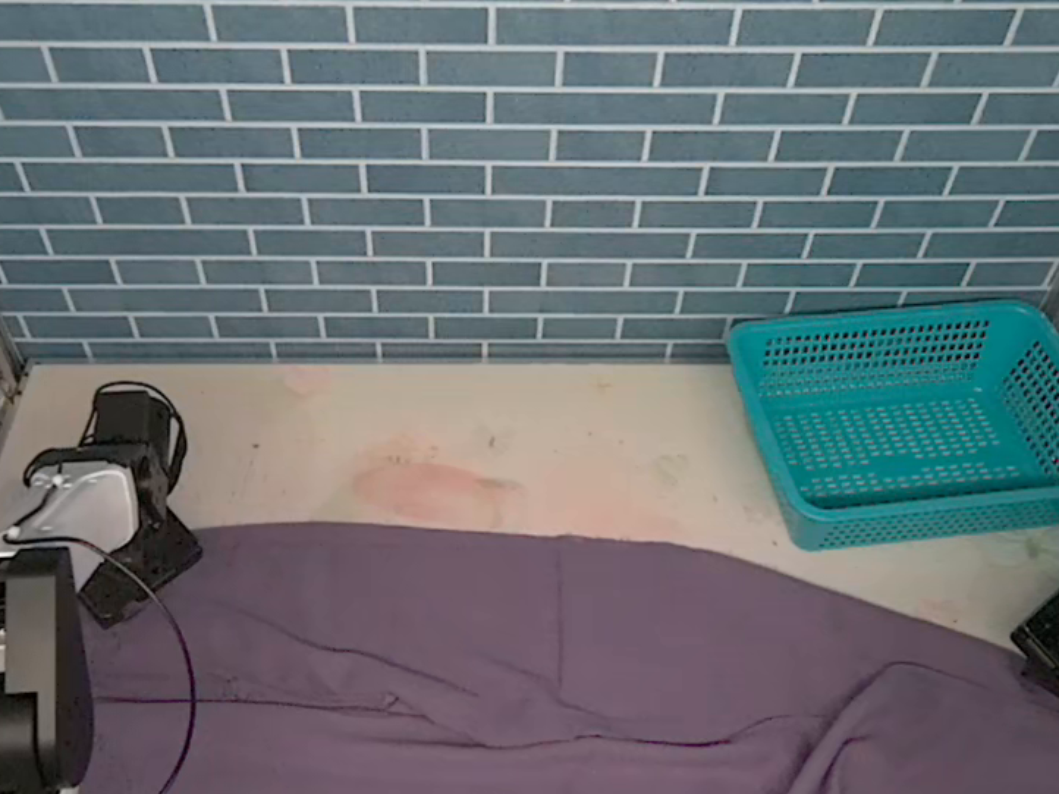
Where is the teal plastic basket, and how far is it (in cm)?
(866, 424), 118.8 cm
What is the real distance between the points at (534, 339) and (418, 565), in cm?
33.3
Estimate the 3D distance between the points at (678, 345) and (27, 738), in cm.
90.0
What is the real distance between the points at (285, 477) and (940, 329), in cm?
71.8
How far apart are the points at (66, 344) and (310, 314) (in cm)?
28.7
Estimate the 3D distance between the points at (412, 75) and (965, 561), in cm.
71.6
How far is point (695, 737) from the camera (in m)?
0.932
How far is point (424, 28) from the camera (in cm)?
95.4
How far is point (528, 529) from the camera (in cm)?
109.8
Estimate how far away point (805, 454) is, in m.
1.161
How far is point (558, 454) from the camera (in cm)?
115.5
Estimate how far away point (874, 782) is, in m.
0.910
